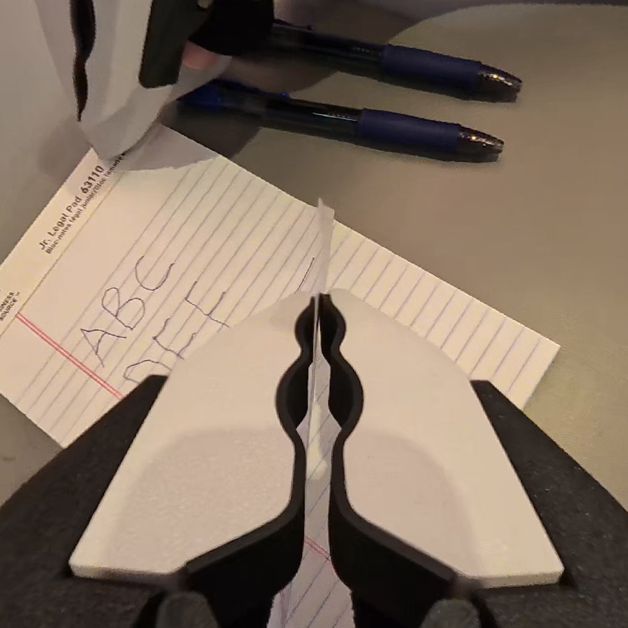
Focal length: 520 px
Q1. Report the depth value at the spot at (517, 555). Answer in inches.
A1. Approximately 2.5 in.

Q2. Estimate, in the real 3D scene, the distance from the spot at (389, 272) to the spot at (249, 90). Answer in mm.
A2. Somewhere around 99 mm.

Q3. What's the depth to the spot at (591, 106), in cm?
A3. Depth: 19.5 cm.

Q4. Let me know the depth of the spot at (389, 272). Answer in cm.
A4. Depth: 19.1 cm.

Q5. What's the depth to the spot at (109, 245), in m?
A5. Around 0.217 m.

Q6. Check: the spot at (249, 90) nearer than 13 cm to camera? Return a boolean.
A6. False

